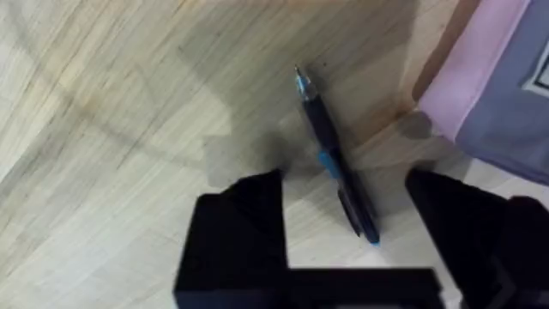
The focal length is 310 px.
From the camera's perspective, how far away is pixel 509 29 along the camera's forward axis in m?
0.124

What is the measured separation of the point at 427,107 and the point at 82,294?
12.38 inches

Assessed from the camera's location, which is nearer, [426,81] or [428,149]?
[426,81]

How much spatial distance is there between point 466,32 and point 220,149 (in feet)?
0.466

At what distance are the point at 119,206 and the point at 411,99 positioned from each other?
20.3 cm

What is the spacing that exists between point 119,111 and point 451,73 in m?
0.175

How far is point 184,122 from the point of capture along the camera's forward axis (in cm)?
18.4

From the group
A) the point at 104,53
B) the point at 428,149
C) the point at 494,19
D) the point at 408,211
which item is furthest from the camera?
the point at 408,211

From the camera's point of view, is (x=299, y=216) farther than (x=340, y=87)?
Yes

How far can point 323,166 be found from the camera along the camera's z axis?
7.96 inches

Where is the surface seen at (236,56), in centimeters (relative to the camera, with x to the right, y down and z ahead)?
(-1.9, -5.3, 16.2)

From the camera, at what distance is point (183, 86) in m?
0.171

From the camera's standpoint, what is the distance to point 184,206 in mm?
221

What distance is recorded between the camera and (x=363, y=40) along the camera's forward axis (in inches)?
6.24

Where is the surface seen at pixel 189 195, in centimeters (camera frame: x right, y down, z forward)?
(-5.7, 2.6, 21.6)

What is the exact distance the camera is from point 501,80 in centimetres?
12.9

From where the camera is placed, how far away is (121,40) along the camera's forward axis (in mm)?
157

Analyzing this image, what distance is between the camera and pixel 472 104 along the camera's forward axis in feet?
0.462

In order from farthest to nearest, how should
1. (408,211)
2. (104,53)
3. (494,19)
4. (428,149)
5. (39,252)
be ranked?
(39,252)
(408,211)
(428,149)
(104,53)
(494,19)

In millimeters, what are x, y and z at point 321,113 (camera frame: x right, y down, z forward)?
(27, -24, 173)

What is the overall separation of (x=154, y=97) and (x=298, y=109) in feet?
0.265

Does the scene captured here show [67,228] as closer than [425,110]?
No

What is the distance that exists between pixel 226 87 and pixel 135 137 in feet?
0.216
